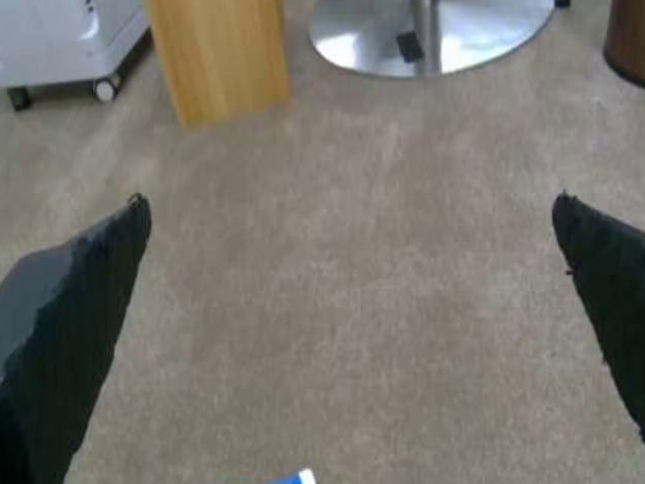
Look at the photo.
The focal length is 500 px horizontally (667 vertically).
Seen from the camera, of the spot at [263, 192] and the spot at [426, 307] the further one is the spot at [263, 192].
The distance separating the spot at [92, 123] and the spot at [9, 39] is roughly twenty-four centimetres.
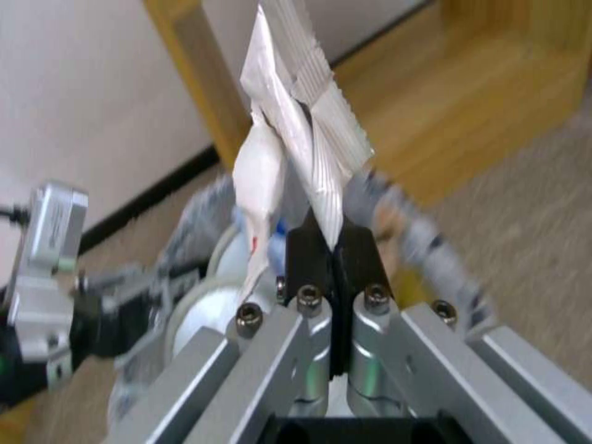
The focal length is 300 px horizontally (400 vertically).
Seen from the camera, of the spot at [515, 166] and the spot at [146, 252] the further one is the spot at [146, 252].
The distance separating the spot at [544, 325] and the spot at [146, 252] is roughly seventy-nine centimetres.
